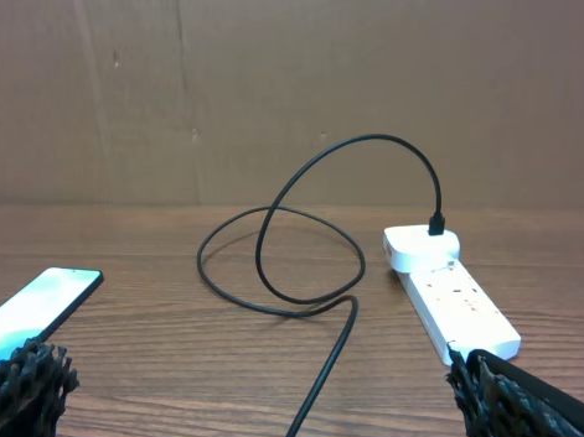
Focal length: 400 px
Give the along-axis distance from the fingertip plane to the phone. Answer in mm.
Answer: 242 mm
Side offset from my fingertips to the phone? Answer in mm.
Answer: left: 236 mm
